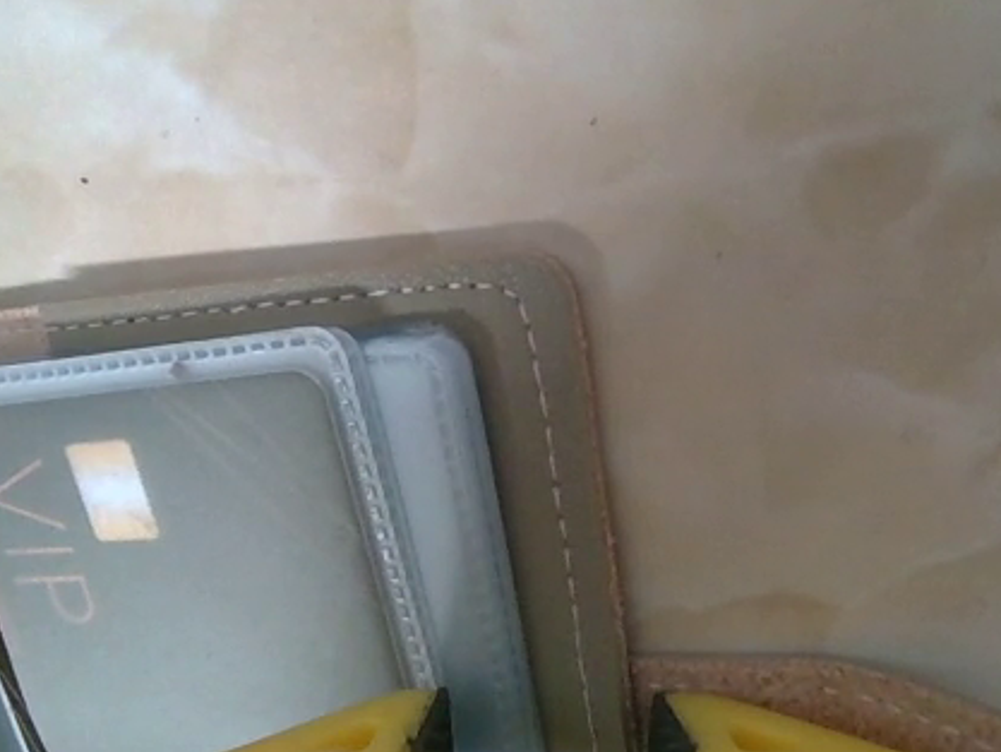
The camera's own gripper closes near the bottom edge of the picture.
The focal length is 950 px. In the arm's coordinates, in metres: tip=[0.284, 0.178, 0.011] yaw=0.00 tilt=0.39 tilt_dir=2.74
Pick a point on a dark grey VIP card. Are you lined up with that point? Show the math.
Dark grey VIP card: pixel (193, 565)
Spot straight below the gripper: (560, 729)
Offset right in the picture ≈ -0.040 m
Offset up in the picture ≈ 0.014 m
Picture right, in the arm's axes = (cos(yaw), sin(yaw)) = (cos(0.00), sin(0.00)) = (1.000, 0.000)
Picture up, in the arm's axes = (-sin(yaw), cos(yaw)) = (0.000, 1.000)
Move = offset right · picture right + offset up · picture up = -0.040 · (1.000, 0.000) + 0.014 · (0.000, 1.000) = (-0.040, 0.014) m
New position = tip + move = (0.284, 0.178) + (-0.040, 0.014) = (0.244, 0.192) m
Distance to move = √((-0.040)² + 0.014²) = 0.042 m
Lined up (within 0.02 m)? 0.042 ≥ 0.02, so no
